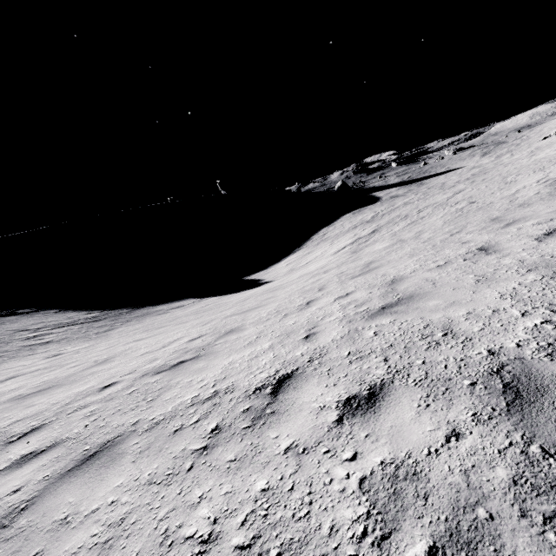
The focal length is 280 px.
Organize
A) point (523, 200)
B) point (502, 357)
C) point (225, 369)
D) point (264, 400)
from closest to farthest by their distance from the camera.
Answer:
1. point (502, 357)
2. point (264, 400)
3. point (225, 369)
4. point (523, 200)

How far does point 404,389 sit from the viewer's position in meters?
2.50

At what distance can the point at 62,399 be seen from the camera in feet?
18.2

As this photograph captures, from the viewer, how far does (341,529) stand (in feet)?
5.03

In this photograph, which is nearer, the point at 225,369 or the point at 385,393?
the point at 385,393

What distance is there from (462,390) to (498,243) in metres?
5.61

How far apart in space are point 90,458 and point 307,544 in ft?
8.99

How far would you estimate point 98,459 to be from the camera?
2.98 metres

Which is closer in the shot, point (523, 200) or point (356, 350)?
point (356, 350)

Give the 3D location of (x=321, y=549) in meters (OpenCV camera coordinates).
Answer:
(0.23, 1.44, 1.47)

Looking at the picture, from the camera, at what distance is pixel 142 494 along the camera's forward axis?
2262 millimetres

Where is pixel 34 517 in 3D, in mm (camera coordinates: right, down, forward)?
(-2089, 2051, 2383)

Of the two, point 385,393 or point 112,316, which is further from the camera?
point 112,316

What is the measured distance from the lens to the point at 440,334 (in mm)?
3236

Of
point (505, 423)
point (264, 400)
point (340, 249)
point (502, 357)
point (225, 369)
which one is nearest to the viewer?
point (505, 423)

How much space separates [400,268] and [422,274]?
5.42ft

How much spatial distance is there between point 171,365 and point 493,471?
5347 millimetres

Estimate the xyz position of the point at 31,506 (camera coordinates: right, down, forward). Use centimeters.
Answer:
(-225, 208, 254)

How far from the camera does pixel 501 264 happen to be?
192 inches

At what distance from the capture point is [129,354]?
813cm

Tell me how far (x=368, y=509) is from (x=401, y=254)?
9.05 m

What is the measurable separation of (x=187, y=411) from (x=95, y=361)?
261 inches

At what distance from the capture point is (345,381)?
2908 millimetres
